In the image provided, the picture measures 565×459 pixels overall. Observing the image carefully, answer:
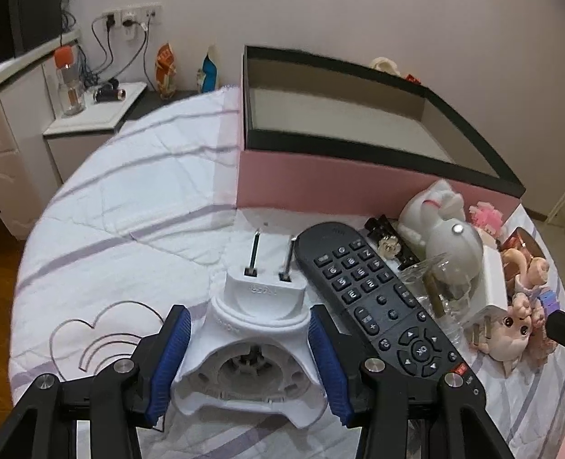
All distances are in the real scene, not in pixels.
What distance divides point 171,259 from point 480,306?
0.638 feet

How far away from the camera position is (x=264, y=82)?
1.079 ft

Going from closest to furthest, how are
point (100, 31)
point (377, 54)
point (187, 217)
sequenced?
point (187, 217) < point (100, 31) < point (377, 54)

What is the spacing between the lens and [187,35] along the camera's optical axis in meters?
0.84

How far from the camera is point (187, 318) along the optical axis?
9.7 centimetres

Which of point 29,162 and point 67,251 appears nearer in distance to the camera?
point 67,251

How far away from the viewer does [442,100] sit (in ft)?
1.06

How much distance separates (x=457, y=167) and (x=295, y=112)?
0.603ft

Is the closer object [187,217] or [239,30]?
[187,217]

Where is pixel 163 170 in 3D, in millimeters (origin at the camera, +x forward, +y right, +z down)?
(193, -88, -45)

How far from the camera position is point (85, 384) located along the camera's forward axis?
0.185ft

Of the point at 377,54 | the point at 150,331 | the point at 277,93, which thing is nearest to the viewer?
the point at 150,331

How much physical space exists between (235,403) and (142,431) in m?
0.05

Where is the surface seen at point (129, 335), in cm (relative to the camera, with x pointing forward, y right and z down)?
(11.3, -7.2, 5.1)

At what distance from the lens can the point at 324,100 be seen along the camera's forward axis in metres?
0.34

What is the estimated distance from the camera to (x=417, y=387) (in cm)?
6.8

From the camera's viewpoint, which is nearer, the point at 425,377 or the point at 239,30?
the point at 425,377

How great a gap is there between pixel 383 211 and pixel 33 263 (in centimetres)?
24.5

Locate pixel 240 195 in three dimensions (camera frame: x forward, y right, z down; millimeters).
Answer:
(178, -27, -22)

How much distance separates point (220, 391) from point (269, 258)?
0.279ft

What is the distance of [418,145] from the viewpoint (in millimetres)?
313

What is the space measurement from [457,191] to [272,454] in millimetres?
214

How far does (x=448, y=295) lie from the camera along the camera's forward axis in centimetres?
15.4
